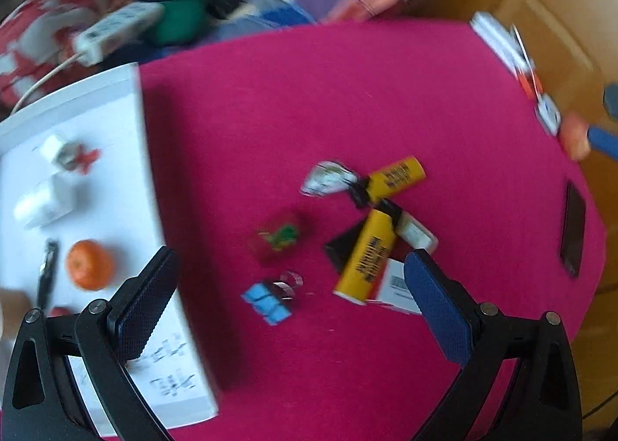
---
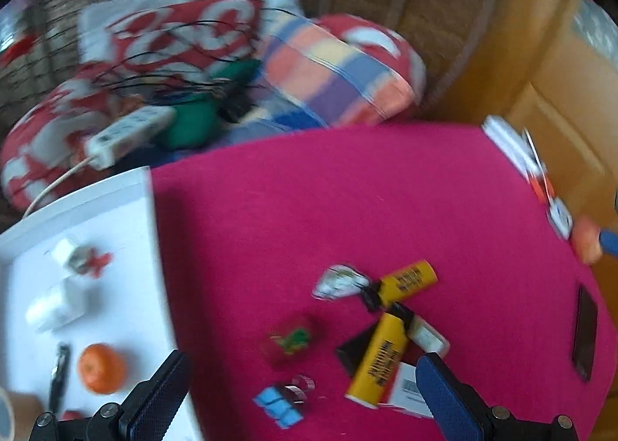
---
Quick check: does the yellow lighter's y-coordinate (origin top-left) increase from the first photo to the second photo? yes
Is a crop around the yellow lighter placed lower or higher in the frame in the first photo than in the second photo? higher
